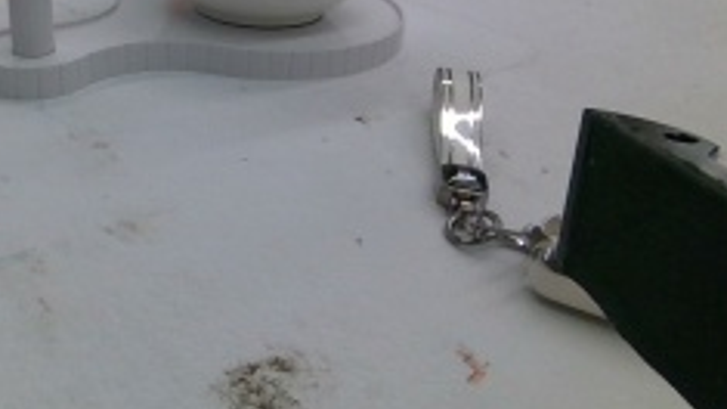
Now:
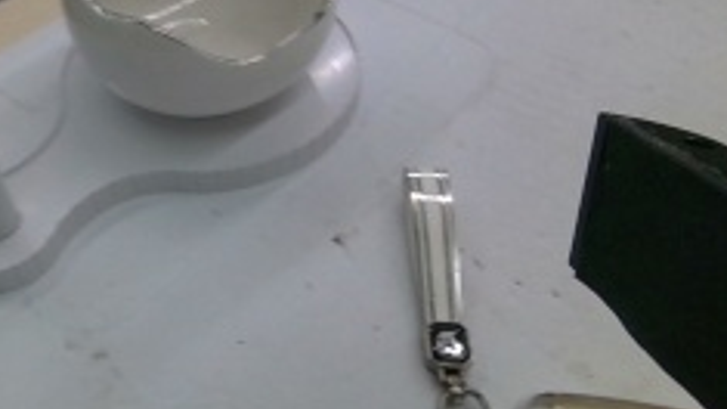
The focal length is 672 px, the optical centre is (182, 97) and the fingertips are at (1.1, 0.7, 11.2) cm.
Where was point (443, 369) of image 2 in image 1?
[456, 196]
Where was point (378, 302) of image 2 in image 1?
[394, 158]
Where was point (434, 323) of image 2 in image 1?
[451, 166]
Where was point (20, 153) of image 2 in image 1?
[68, 17]
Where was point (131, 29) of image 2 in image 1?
out of view
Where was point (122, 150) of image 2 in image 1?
[164, 30]
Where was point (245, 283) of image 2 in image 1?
[261, 129]
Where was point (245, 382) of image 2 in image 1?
[244, 183]
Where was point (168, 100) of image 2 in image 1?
out of view
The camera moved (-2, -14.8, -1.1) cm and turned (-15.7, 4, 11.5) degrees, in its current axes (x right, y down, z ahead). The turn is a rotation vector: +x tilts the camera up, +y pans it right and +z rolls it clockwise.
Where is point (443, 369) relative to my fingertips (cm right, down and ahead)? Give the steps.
Match in image 1: (456, 196)
Lens distortion: small
Corrected for the turn = (456, 196) rotated by (15.7, -4, -11.5) degrees = (400, -40)
Parallax in y = -40 - 369 = -409 px
Pixels from centre = -40 - 97 = -137 px
Depth = (focal length · move down - pixels from centre · move ahead) / parallax = (672 · (-14.8) - (-137) · (-1.1)) / (-409) = (-9945.6 - 150.7) / (-409) = -10096.3 / (-409) = 24.7 cm
Right of the camera = (x - centre x) · depth / focal length = (443 - 182) · 24.7 / 672 = 9.6 cm
Down from the camera = (y - centre y) · depth / focal length = (369 - 97) · 24.7 / 672 = 10.0 cm
Offset = (right, down, depth) - fingertips = (9.6, 10.0, 24.7) - (1.1, 0.7, 11.2) = (8.5, 9.3, 13.5) cm
Between the fingers? no
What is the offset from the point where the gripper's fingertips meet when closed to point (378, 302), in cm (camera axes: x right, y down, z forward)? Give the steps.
Match in image 1: (394, 158)
Lens distortion: small
Corrected for the turn = (394, 158) rotated by (15.7, -4, -11.5) degrees = (337, -65)
Parallax in y = -65 - 302 = -367 px
Pixels from centre = -65 - 97 = -162 px
Depth = (focal length · move down - pixels from centre · move ahead) / parallax = (672 · (-14.8) - (-162) · (-1.1)) / (-367) = (-9945.6 - 178.2) / (-367) = -10123.8 / (-367) = 27.6 cm
Right of the camera = (x - centre x) · depth / focal length = (378 - 182) · 27.6 / 672 = 8.1 cm
Down from the camera = (y - centre y) · depth / focal length = (302 - 97) · 27.6 / 672 = 8.4 cm
Offset = (right, down, depth) - fingertips = (8.1, 8.4, 27.6) - (1.1, 0.7, 11.2) = (7.0, 7.7, 16.4) cm
Between the fingers? no
